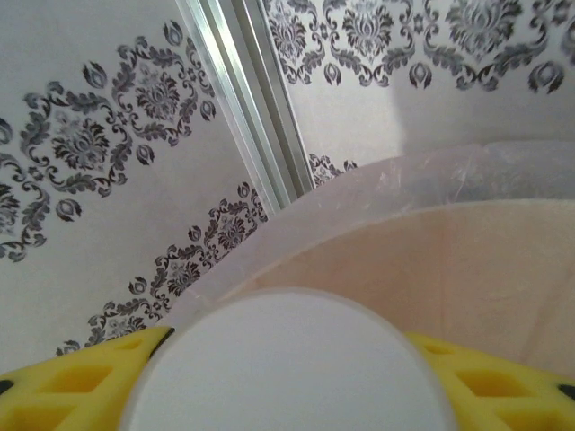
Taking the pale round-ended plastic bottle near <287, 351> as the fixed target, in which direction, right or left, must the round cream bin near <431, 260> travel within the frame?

left

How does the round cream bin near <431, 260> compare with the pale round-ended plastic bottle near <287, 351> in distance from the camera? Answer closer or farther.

farther

